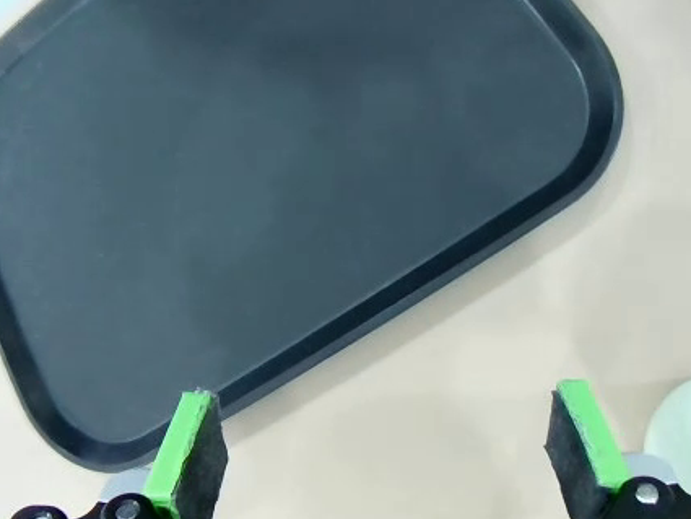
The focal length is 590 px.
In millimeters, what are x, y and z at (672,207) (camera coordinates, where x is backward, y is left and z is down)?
(-242, -150, -23)

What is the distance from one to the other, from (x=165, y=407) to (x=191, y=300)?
55mm

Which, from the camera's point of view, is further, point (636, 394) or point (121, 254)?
point (121, 254)

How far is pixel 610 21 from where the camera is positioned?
254 mm

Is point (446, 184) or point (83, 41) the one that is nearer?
point (446, 184)

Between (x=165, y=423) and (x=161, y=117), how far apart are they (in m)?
0.154

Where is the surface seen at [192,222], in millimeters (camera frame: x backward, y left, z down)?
(-281, 75, -18)

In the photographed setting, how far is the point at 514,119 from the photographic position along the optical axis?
25.7 centimetres

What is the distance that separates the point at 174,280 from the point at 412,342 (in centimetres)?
11.8

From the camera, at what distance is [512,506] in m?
0.244

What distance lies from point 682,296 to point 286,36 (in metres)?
0.228

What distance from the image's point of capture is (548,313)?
24.9cm

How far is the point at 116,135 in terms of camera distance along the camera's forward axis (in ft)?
0.966

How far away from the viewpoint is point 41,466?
289 millimetres

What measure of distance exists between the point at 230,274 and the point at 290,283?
0.099 ft

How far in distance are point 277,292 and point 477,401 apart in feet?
0.337

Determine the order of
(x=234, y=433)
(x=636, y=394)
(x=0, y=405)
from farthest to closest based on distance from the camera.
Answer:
(x=0, y=405), (x=234, y=433), (x=636, y=394)

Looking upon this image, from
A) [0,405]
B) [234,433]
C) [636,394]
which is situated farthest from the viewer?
[0,405]

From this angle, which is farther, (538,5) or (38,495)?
(38,495)

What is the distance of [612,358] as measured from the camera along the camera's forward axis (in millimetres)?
242

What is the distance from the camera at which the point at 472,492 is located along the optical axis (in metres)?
0.248

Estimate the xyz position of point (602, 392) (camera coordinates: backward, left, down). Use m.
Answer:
(-0.241, -0.114, 0.061)

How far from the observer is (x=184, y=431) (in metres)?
0.119
